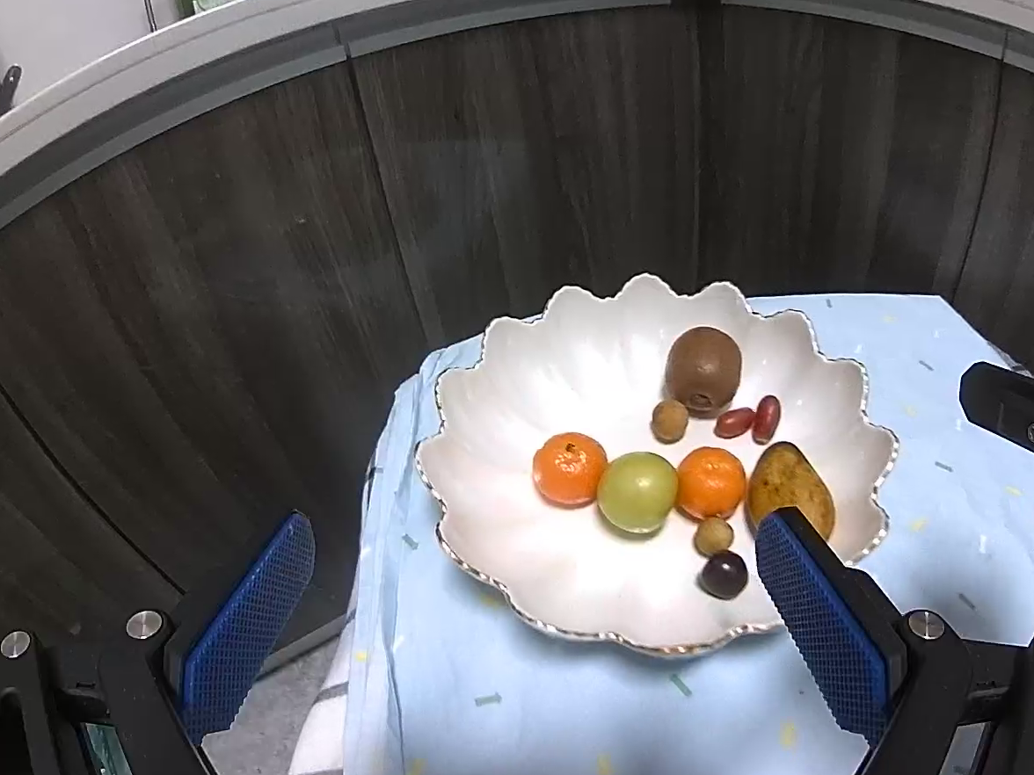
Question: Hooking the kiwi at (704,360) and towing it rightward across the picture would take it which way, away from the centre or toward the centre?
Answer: away from the centre

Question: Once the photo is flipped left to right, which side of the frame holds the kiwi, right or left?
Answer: left

